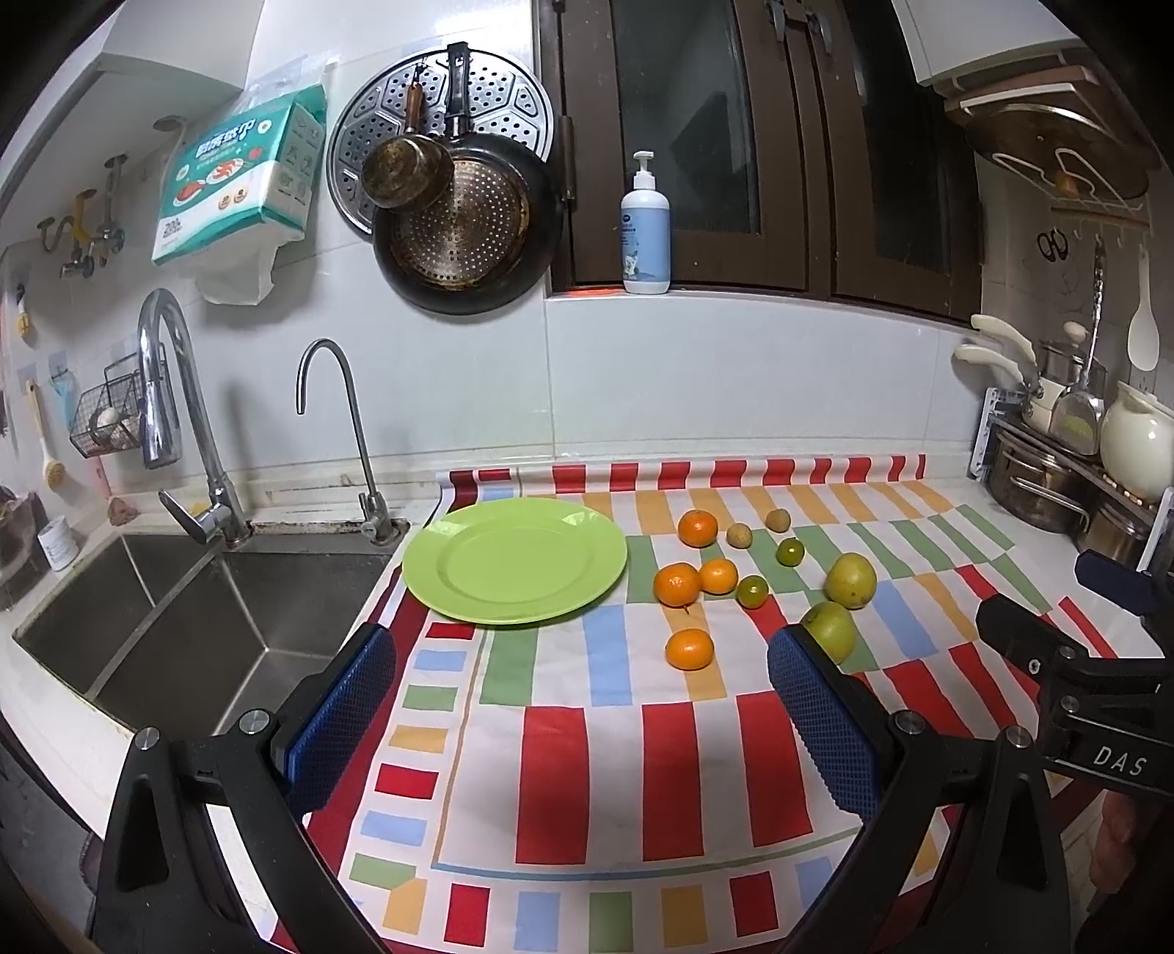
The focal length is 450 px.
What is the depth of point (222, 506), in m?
0.499
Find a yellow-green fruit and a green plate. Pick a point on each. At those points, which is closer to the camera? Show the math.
Yellow-green fruit: pixel (850, 584), depth ~ 33.4 cm
Green plate: pixel (511, 561), depth ~ 44.1 cm
Depths: 33.4 < 44.1
Answer: yellow-green fruit
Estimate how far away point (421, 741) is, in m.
0.259
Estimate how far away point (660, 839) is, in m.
0.195
